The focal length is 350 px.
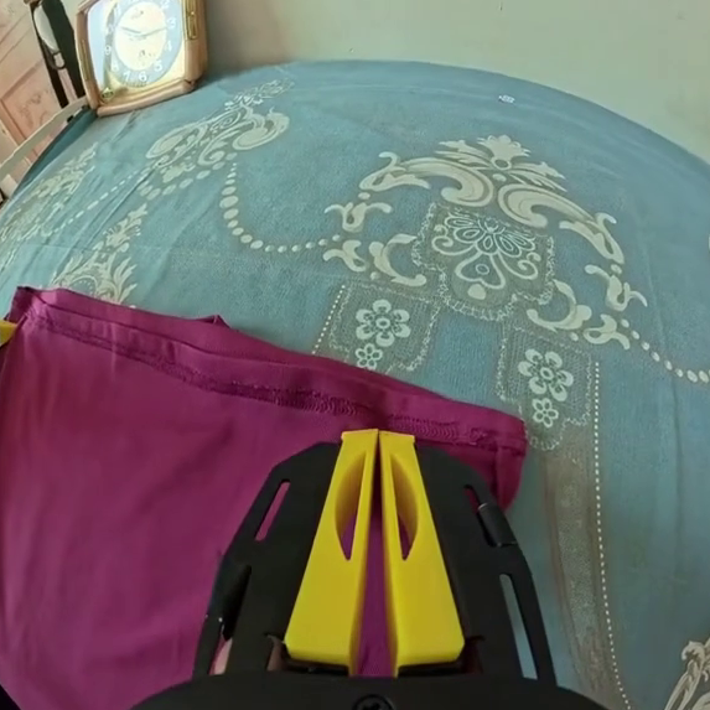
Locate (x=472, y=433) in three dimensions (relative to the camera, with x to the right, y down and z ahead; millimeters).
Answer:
(65, 41, 180)

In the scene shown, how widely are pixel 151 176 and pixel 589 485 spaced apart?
612 mm

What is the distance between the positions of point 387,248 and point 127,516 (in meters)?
0.282

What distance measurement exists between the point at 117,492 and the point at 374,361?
20.4 cm

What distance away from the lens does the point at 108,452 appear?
0.214 metres

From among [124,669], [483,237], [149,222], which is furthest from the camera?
[149,222]

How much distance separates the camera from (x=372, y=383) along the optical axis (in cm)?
20.7

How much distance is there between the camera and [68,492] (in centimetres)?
20.2

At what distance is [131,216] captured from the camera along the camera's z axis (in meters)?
0.386

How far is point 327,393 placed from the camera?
0.204 metres

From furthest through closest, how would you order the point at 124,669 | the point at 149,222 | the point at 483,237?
1. the point at 149,222
2. the point at 483,237
3. the point at 124,669

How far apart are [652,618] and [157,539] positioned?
12.84 inches

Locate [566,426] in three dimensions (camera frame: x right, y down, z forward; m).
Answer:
(0.137, 0.040, 0.196)

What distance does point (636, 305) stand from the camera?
0.244m

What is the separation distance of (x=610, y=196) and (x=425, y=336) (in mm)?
308

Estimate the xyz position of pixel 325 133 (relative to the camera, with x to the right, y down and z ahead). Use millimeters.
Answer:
(-40, -286, 409)

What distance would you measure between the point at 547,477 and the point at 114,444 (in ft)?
0.979

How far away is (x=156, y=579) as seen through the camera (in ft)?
0.547

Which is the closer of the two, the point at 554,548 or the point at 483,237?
the point at 554,548

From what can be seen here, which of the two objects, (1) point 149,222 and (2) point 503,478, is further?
(1) point 149,222

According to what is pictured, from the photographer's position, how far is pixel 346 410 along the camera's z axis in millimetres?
198

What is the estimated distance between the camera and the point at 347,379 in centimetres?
20.6

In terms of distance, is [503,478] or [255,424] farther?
[255,424]
